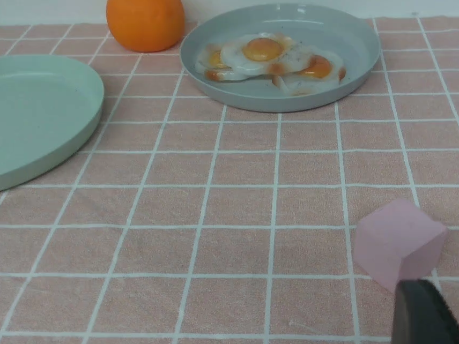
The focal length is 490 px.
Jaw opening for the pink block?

5.2 cm

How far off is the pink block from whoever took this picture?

25.7 cm

